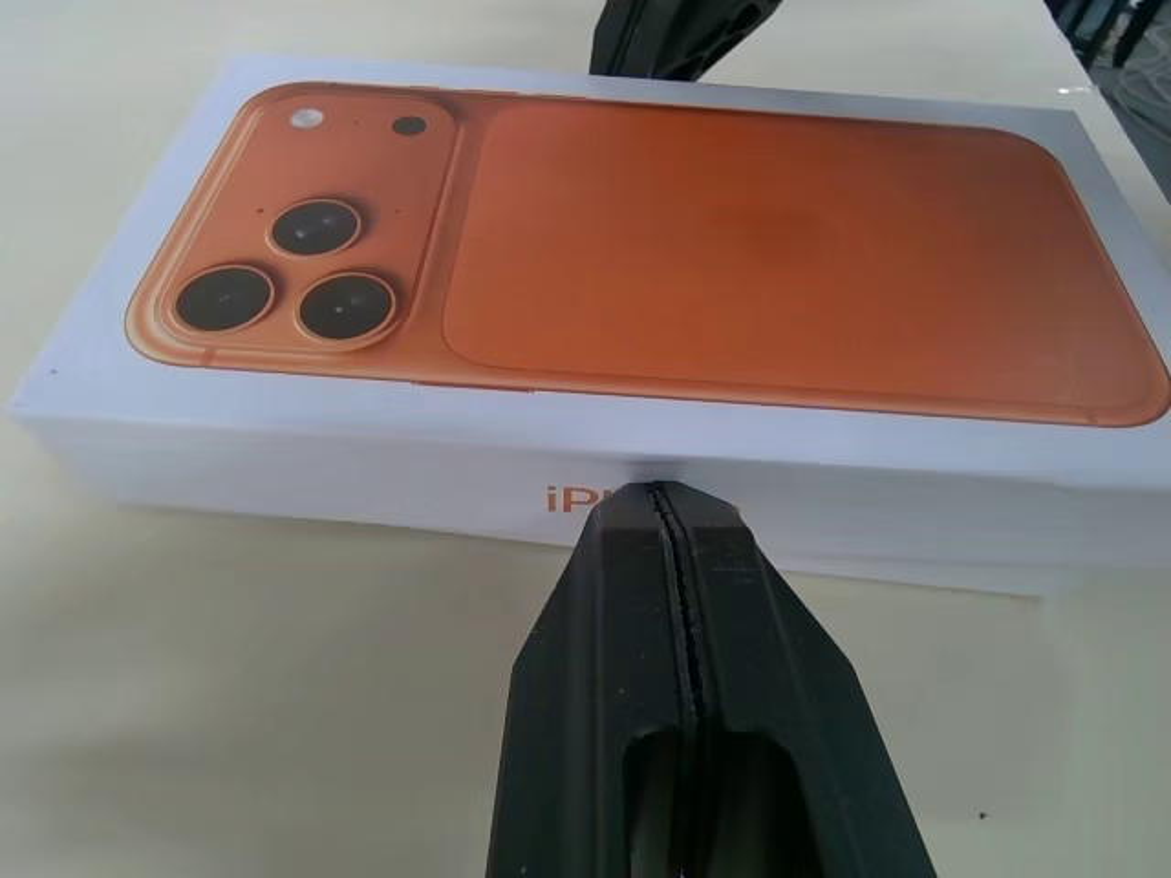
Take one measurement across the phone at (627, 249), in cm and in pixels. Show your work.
Physical span ≈ 15.8 cm
Edges: (177, 219), (1119, 282)
Span in the image = √((1119 − 177)² + (282 − 219)²) = 944 px
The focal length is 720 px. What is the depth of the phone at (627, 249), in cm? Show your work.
Distance = focal length × physical span ÷ span in the image = 720 × 15.8 ÷ 944 = 12.1 cm
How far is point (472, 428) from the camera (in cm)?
9.7
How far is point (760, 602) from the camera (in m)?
0.067
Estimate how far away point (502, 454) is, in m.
0.097
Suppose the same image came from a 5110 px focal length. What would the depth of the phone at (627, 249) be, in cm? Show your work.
Distance = focal length × physical span ÷ span in the image = 5110 × 15.8 ÷ 944 = 85.5 cm
